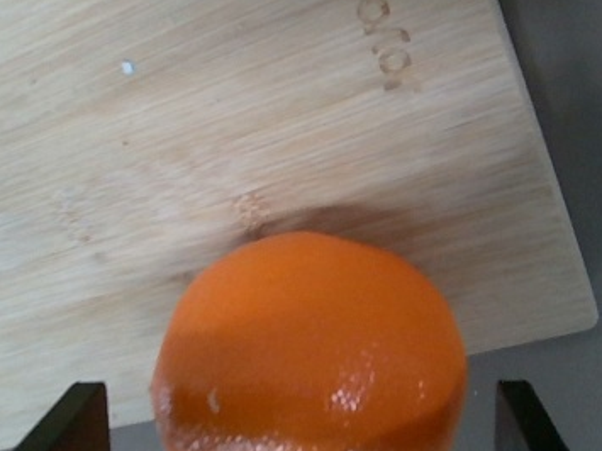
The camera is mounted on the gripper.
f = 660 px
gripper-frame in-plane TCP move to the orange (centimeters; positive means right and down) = (0.3, -1.6)
